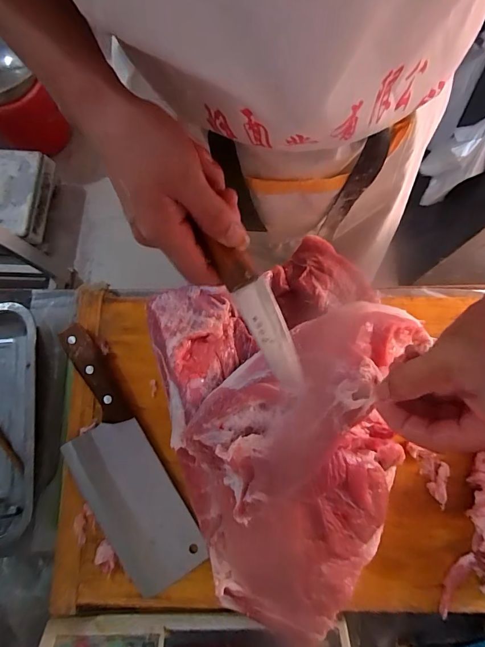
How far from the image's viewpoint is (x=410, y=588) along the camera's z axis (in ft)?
1.30

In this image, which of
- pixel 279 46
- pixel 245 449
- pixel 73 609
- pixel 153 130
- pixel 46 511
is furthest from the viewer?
pixel 46 511

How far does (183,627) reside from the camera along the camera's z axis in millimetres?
407

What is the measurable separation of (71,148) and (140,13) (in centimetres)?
165.6

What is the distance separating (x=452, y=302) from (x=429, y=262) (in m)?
0.64

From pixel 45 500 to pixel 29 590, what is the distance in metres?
0.09

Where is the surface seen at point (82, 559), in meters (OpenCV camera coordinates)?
(-0.179, 0.264, 0.413)

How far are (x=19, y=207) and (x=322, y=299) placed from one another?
1375 mm

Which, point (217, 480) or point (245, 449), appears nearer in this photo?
point (245, 449)

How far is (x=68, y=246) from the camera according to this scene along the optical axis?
148.6 centimetres

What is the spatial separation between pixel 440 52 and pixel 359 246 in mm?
311

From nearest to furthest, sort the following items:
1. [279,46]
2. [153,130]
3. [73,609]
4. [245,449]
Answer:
[279,46] < [153,130] < [245,449] < [73,609]

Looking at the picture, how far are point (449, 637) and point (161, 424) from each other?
1.318 ft

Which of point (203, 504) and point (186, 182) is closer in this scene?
point (186, 182)

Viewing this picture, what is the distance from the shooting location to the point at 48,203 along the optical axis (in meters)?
1.43

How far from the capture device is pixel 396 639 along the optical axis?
0.41 metres

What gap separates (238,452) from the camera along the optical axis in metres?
0.33

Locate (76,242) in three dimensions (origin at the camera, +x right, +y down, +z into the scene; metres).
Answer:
(-0.680, -0.330, 1.511)

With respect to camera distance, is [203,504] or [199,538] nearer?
[203,504]

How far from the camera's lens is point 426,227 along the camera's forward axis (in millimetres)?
1026

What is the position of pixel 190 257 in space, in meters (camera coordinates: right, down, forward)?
(-0.038, -0.048, 0.269)

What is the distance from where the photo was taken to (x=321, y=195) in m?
0.41

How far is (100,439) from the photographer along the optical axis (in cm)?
43.0
